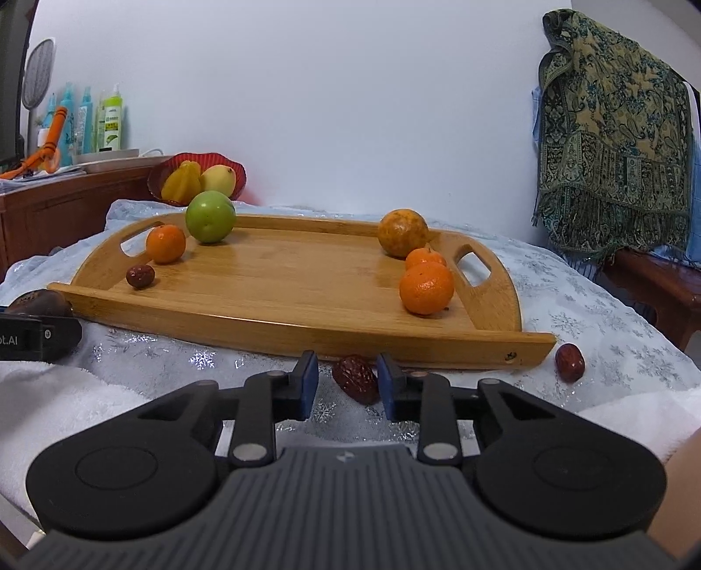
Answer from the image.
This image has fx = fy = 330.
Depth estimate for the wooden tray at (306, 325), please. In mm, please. Approximately 178 mm
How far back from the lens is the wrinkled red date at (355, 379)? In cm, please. Approximately 15.3 cm
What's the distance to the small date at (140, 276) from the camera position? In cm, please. Approximately 22.8 cm
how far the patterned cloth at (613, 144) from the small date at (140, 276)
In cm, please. Approximately 94.0 cm
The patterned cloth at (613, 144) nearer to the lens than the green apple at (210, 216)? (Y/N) N
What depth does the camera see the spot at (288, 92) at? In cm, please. Approximately 68.3 cm
